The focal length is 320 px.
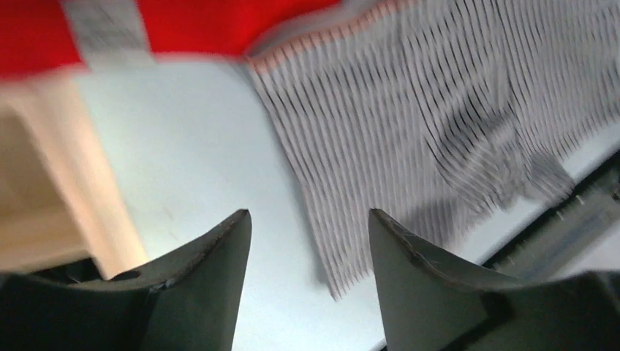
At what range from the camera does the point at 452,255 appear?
88 mm

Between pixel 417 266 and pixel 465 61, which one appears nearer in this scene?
pixel 417 266

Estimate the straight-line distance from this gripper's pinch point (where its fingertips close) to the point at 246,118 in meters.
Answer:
0.093

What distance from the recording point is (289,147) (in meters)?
0.229

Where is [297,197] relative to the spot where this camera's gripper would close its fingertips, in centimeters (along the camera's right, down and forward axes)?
(-1.0, -0.2, 10.1)

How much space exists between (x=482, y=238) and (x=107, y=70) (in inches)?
15.20

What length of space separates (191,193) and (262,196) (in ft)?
0.168

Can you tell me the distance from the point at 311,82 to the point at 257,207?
101mm

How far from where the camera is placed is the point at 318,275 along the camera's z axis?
0.295 metres

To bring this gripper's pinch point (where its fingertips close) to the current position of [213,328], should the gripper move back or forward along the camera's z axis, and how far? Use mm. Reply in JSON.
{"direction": "back", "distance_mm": 59}

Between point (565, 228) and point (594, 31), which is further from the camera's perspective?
point (565, 228)

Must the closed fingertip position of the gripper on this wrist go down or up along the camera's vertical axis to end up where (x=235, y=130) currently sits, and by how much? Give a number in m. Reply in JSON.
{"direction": "up", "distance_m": 0.049}

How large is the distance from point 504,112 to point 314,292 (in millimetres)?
245

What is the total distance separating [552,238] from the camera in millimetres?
409

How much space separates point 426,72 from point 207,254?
21.8cm

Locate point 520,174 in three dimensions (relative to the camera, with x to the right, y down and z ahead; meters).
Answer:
(0.222, -0.002, 0.334)

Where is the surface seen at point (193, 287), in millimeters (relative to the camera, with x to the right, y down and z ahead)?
(-29, 27, 75)

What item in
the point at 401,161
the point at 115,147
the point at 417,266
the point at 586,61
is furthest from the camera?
the point at 586,61

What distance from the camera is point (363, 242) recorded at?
297mm

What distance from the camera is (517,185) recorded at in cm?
34.0

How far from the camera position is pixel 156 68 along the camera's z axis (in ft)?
0.589

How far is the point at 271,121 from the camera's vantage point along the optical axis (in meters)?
0.216

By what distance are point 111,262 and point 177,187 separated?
0.204ft

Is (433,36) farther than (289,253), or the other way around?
(289,253)

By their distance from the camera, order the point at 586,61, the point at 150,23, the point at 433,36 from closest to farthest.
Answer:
the point at 150,23 → the point at 433,36 → the point at 586,61

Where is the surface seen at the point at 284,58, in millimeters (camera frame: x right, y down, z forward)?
(-18, -75, 202)

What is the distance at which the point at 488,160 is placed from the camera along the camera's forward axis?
1.010 feet
